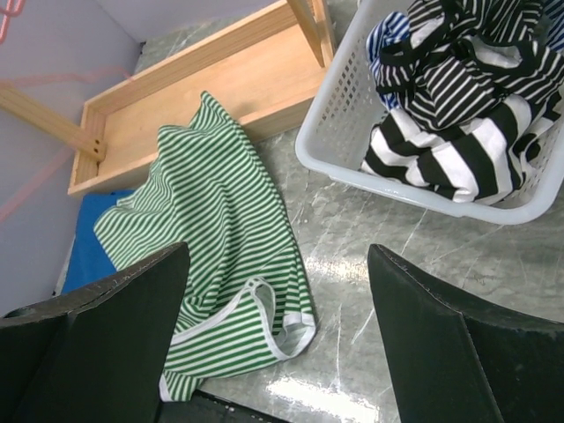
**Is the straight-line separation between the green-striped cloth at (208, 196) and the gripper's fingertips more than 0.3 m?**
Yes.

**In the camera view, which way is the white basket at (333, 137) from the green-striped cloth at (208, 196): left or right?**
Right.

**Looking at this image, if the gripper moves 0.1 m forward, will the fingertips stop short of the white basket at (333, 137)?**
Yes.

